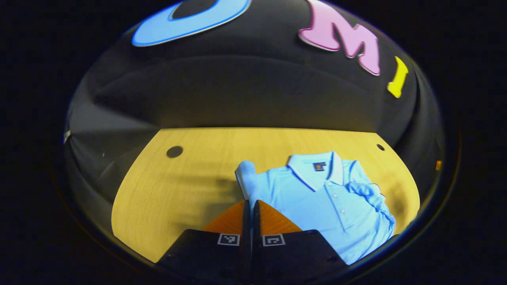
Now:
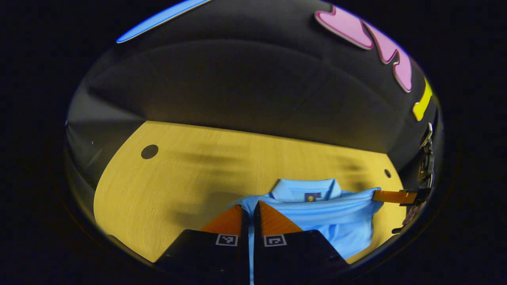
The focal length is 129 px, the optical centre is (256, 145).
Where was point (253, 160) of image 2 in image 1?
[267, 148]
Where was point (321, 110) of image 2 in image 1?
[311, 102]
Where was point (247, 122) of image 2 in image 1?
[256, 119]
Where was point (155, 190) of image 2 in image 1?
[186, 184]
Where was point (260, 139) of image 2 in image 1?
[267, 132]
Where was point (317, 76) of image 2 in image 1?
[304, 78]
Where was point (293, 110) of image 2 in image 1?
[290, 105]
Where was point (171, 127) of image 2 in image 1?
[187, 132]
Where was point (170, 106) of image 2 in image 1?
[189, 112]
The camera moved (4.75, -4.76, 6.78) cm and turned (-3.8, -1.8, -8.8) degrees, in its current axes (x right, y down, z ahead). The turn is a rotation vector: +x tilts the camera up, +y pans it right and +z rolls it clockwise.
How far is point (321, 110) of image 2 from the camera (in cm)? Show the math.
In image 1: (311, 102)
Lens distortion: too large to triangulate
Depth by eye ≈ 23.5 cm
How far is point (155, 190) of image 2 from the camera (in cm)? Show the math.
In image 1: (186, 184)
Lens distortion: too large to triangulate
Depth by eye ≈ 17.9 cm
